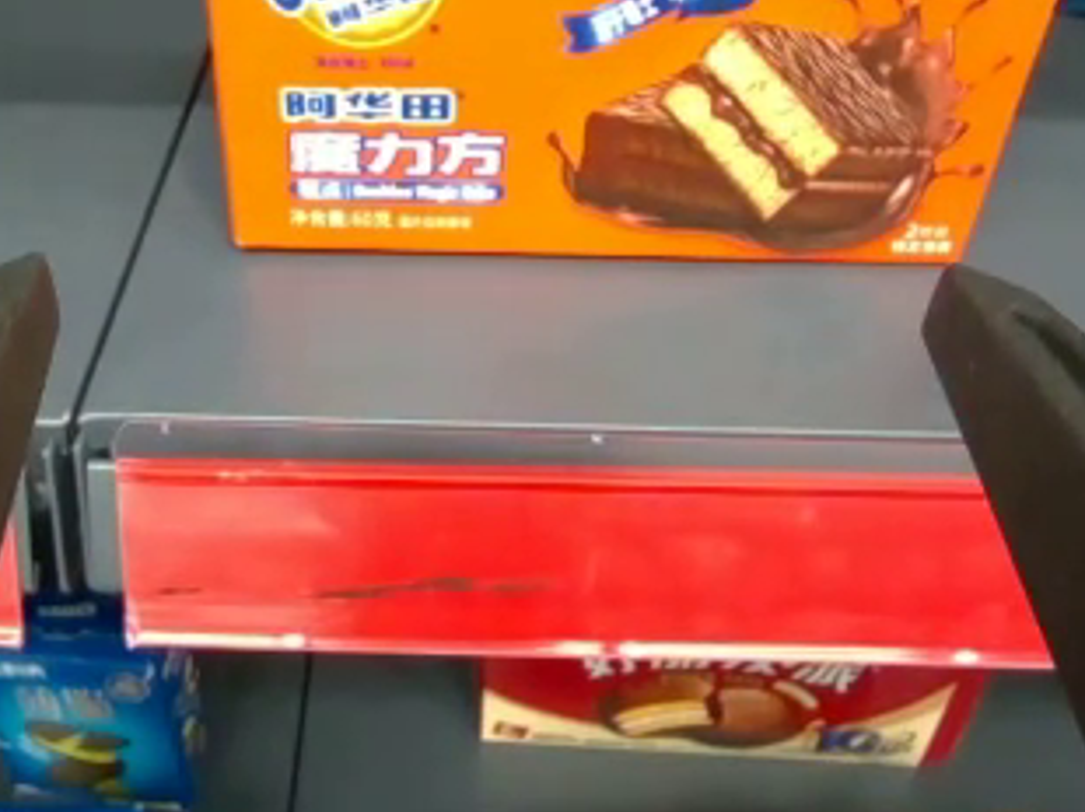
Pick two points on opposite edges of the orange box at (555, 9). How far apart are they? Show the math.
Physical size ≈ 17.6 cm
Edge pixels: (207, 2), (1051, 20)
Size in pixels = sqrt((1051 - 207)^2 + (20 - 2)^2) = 844 px
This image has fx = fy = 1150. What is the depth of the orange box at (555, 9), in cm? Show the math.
Depth = focal length * physical size / size in pixels = 1150 * 17.6 / 844 = 24.0 cm
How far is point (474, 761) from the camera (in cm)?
62.0
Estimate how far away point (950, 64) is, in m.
0.243
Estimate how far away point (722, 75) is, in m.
0.247
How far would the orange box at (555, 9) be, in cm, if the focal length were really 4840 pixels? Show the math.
Depth = focal length * physical size / size in pixels = 4840 * 17.6 / 844 = 100.9 cm
